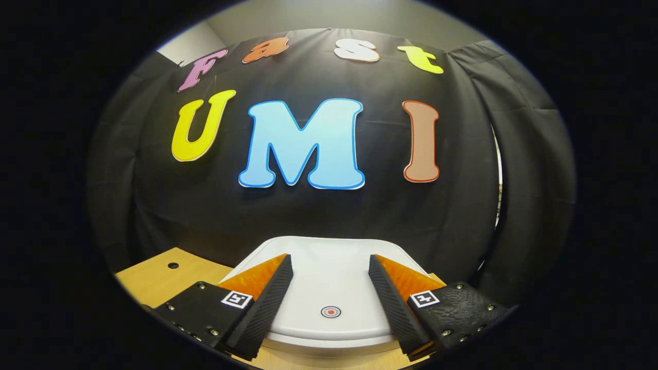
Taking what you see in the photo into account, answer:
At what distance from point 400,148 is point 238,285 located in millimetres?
488

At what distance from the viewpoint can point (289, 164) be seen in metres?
0.411

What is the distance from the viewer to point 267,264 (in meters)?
0.125

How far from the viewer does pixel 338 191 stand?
43.1 centimetres

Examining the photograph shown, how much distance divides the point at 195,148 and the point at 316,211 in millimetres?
475

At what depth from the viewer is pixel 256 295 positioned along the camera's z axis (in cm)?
7.4

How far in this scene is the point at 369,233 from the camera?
469 millimetres

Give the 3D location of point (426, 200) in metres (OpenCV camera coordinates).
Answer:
(0.317, 0.039, 0.472)

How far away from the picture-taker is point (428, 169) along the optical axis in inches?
17.77

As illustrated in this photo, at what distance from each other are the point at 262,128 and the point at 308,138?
0.142 meters

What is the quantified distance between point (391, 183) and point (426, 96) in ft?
1.312

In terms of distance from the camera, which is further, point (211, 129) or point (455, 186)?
point (455, 186)

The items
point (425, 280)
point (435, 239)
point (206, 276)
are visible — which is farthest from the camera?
point (435, 239)

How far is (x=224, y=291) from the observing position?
63mm

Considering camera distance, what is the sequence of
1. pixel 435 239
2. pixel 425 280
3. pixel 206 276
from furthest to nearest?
1. pixel 435 239
2. pixel 206 276
3. pixel 425 280

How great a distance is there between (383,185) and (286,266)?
0.375 metres

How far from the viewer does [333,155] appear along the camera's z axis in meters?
0.408

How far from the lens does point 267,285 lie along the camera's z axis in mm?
89

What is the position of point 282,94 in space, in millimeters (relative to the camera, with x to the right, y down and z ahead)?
(-149, -334, 412)

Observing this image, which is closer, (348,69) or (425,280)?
(425,280)

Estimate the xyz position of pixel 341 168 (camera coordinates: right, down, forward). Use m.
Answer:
(0.028, -0.060, 0.409)

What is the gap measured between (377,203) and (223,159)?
19.32 inches

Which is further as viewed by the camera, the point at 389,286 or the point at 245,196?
the point at 245,196
